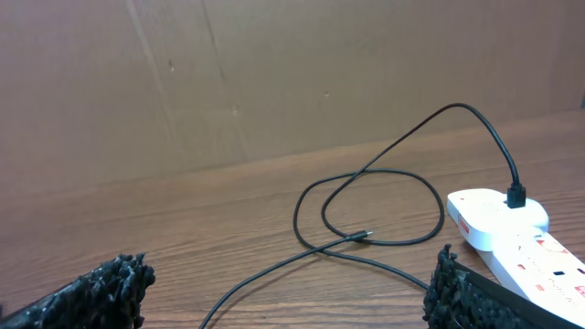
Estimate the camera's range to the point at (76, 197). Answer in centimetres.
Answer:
68.0
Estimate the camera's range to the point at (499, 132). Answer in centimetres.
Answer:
53.9
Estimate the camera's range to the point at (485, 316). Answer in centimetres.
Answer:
7.0
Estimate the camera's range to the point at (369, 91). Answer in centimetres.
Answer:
57.9
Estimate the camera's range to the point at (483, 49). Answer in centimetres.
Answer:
53.1
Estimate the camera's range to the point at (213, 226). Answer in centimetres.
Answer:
45.8
